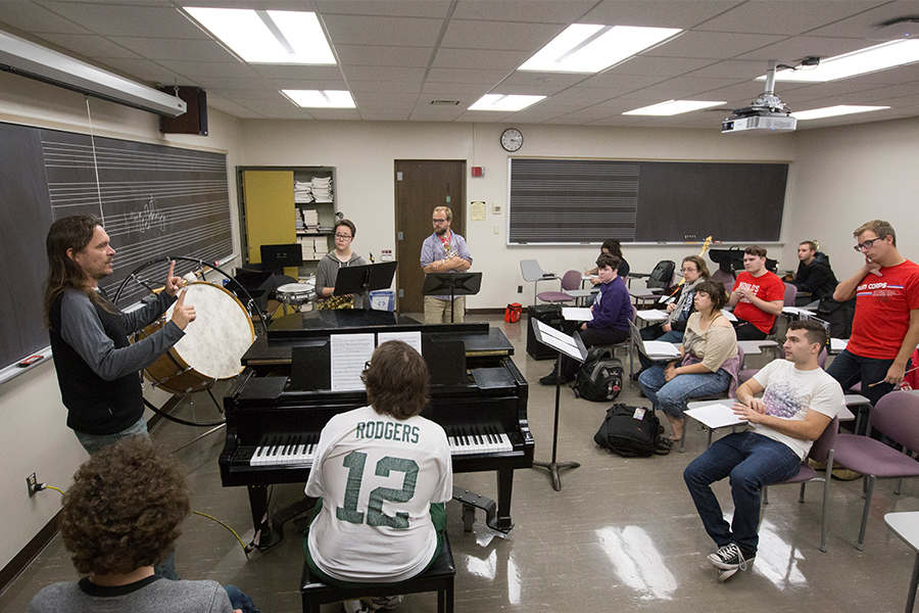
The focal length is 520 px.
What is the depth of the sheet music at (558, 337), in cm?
317.4
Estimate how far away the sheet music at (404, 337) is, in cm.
252.9
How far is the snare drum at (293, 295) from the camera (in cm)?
461.7
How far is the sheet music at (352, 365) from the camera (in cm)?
241.2
